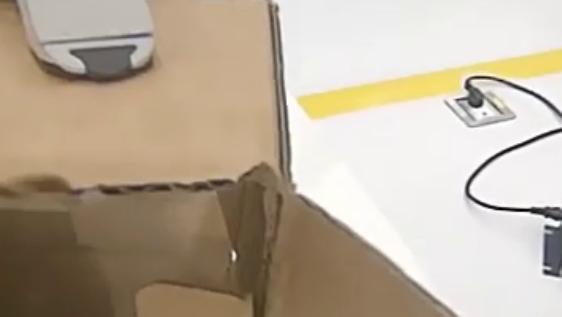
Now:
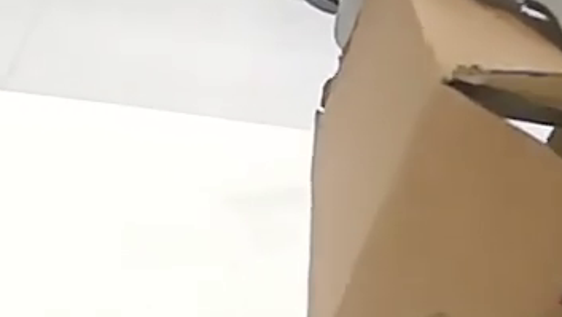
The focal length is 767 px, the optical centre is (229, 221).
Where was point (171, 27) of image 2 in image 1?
hidden
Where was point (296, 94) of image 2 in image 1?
hidden
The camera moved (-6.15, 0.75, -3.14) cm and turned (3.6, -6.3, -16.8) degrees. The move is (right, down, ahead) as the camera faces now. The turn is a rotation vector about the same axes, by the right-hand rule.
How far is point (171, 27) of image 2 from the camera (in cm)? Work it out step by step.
Match in image 1: hidden, so can't triangulate
Estimated depth ~ 230.6 cm
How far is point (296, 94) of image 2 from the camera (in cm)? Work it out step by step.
Match in image 1: hidden, so can't triangulate
Estimated depth ~ 204.8 cm
